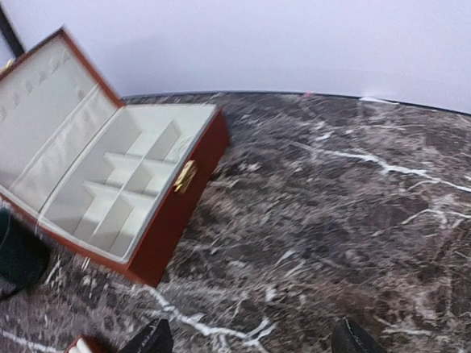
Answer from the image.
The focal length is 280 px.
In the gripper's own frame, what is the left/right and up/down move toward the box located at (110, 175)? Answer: left 0.216 meters, down 0.053 meters
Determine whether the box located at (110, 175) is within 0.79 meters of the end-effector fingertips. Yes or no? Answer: yes
